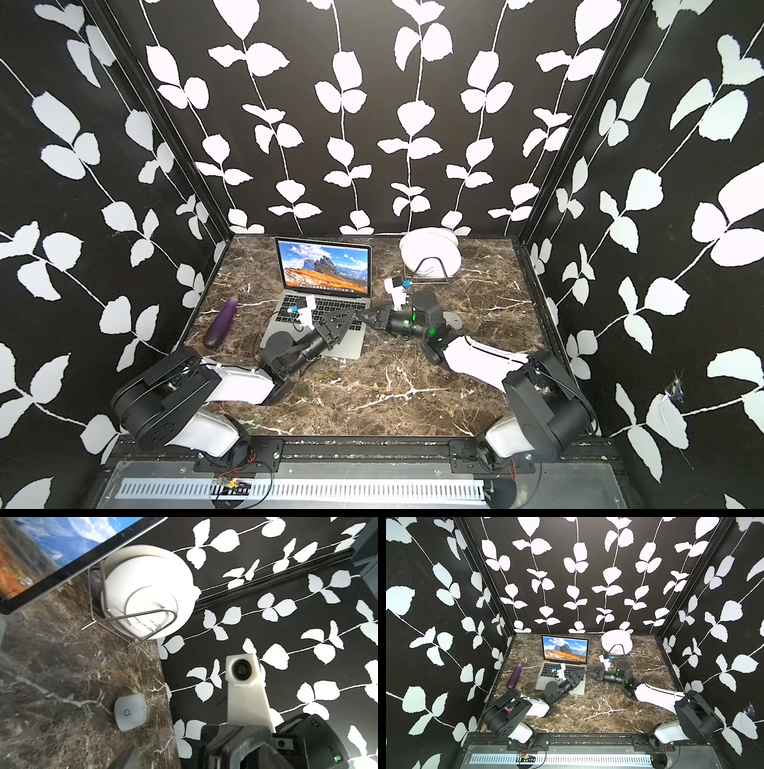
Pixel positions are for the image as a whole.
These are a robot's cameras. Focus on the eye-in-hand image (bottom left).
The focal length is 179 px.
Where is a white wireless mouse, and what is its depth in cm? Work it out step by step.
Pixel: (130, 712)
Edge pixels: (114, 716), (147, 706)
Size in pixels = √((147 − 114)² + (716 − 706)²) = 34 px
Real size ≈ 6.7 cm
Distance from the camera = focal length × real size ÷ size in pixels = 179 × 6.7 ÷ 34 = 35.3 cm
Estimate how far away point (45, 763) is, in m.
0.193
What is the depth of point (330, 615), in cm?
74.7
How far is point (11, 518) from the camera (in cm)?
14.5
